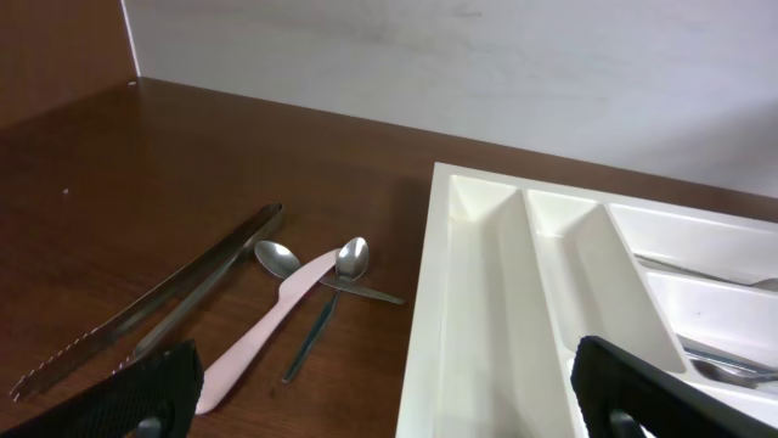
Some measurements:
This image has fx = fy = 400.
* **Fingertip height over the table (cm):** 15.9
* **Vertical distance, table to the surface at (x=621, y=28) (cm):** 17.8
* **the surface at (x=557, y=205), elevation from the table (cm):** 3.6
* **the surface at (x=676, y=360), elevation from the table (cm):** 4.4
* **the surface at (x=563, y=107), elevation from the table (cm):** 7.0
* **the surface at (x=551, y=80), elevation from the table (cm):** 10.3
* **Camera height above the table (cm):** 24.3
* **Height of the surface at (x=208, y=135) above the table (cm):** 0.0
